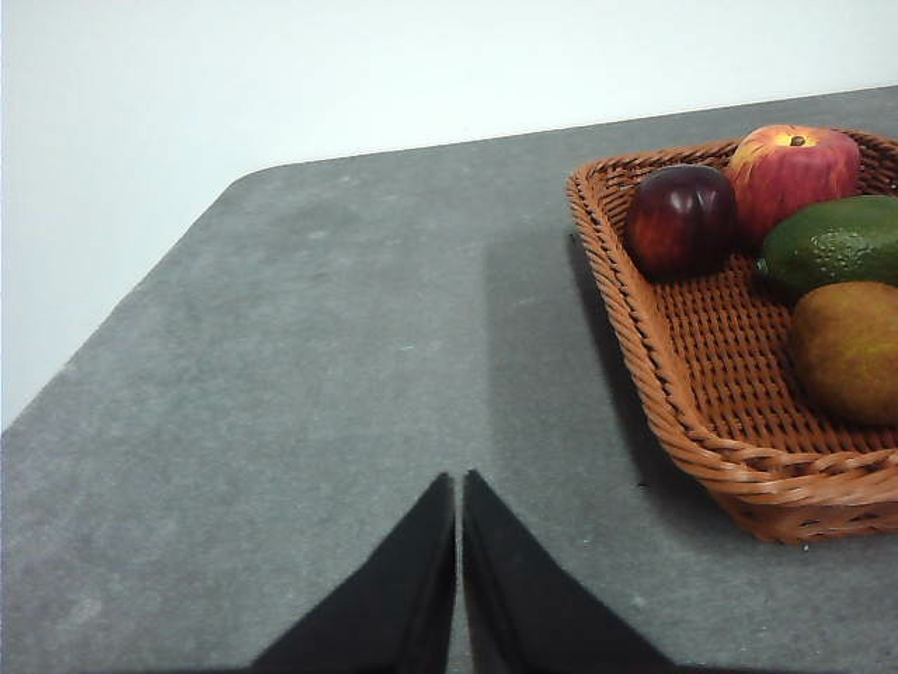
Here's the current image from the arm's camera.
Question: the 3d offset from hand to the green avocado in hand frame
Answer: 179 millimeters right, then 7 millimeters up, then 198 millimeters forward

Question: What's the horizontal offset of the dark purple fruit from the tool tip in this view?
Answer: 118 millimeters right

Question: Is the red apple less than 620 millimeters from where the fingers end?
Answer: Yes

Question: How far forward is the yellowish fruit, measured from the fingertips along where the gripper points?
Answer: 125 millimeters

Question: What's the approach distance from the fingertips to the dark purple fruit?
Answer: 240 millimeters

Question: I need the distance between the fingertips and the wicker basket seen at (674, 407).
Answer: 116 millimeters

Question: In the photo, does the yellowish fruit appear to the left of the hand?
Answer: No

